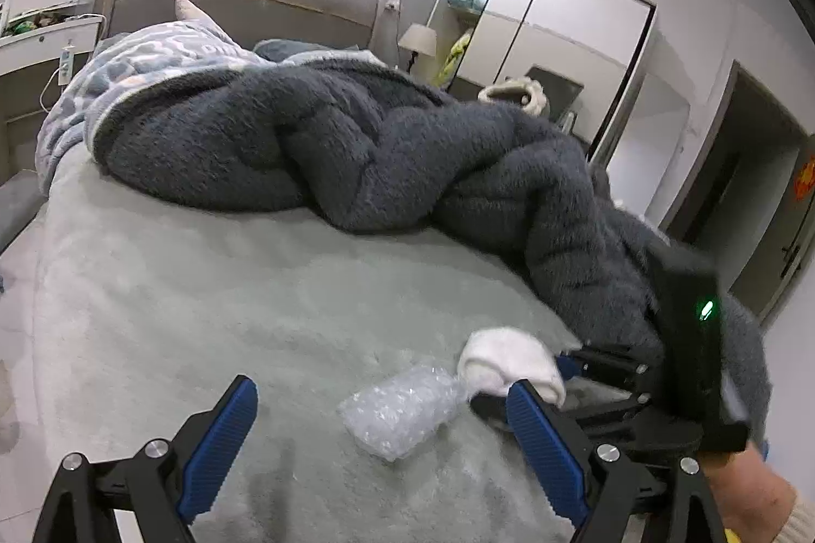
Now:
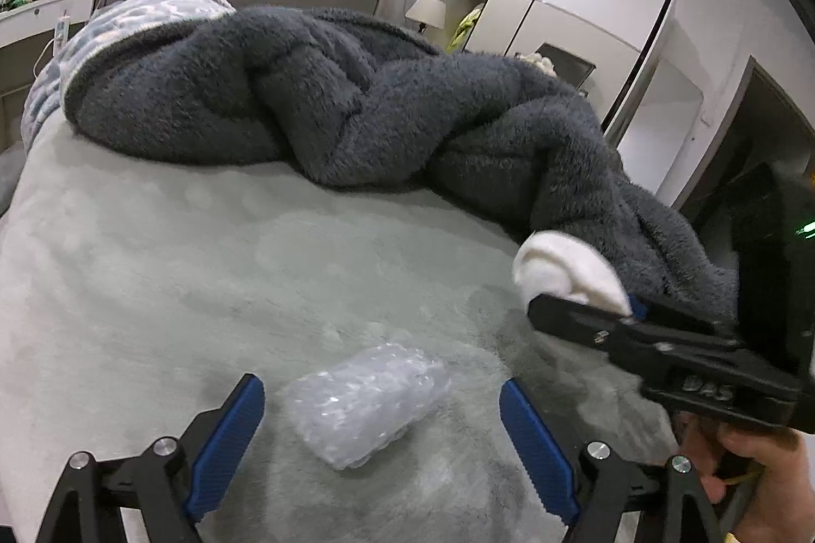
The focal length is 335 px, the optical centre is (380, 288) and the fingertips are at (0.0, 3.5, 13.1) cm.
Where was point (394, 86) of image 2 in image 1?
[403, 139]
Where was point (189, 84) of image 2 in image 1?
[226, 140]
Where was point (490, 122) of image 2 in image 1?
[488, 168]
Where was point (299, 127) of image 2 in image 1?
[324, 180]
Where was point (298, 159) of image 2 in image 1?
[321, 207]
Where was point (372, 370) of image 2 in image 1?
[412, 385]
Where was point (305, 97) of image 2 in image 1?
[328, 154]
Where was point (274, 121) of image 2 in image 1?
[299, 173]
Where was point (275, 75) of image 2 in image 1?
[302, 134]
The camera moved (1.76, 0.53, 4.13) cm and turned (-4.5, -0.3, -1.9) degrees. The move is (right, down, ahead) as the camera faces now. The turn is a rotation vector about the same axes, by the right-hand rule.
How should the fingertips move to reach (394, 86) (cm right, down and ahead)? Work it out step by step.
In image 1: (403, 139)
Lens distortion: too large to triangulate
Depth by eye ≈ 24.9 cm
Right of the camera ≈ 1.2 cm
Down from the camera ≈ -17.3 cm
From the fingertips = (right, down, depth) - fingertips = (1.2, -17.3, 24.9) - (0.0, 3.5, 13.1) = (1.2, -20.8, 11.8) cm
Is that point where the fingertips would close? no
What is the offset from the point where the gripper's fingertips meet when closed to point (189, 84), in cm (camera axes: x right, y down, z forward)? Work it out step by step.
In image 1: (226, 140)
Lens distortion: too large to triangulate
Depth by eye ≈ 17.7 cm
Right of the camera ≈ -13.7 cm
Down from the camera ≈ -14.6 cm
From the fingertips = (right, down, depth) - fingertips = (-13.7, -14.6, 17.7) - (0.0, 3.5, 13.1) = (-13.7, -18.1, 4.6) cm
Is that point where the fingertips would close? no
